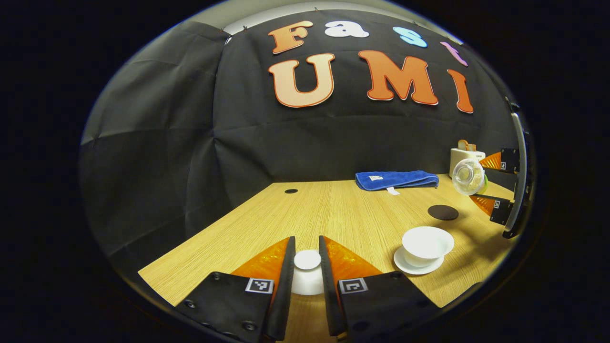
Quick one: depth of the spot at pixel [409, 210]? 34.5 centimeters
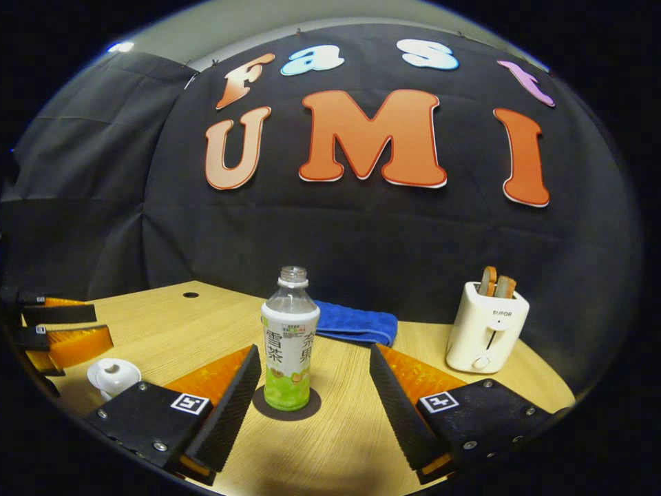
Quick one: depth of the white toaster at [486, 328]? 25.2 centimeters
